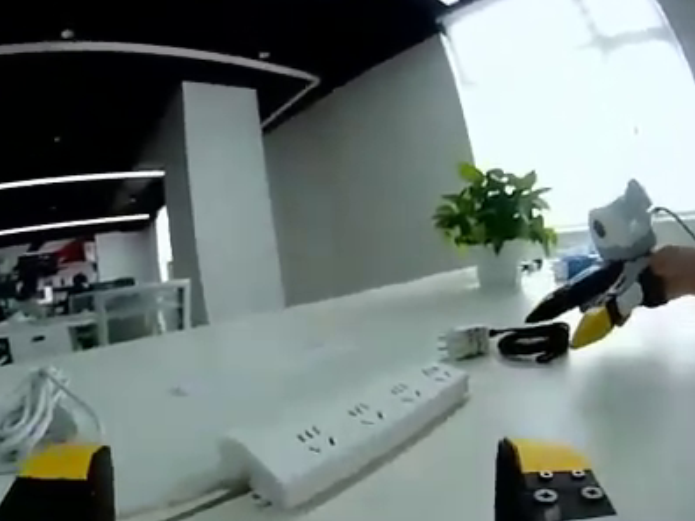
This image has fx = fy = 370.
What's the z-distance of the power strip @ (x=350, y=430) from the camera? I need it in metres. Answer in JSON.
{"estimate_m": 0.22}
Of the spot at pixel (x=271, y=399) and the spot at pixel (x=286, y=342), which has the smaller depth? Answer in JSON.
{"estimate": "spot at pixel (x=271, y=399)"}
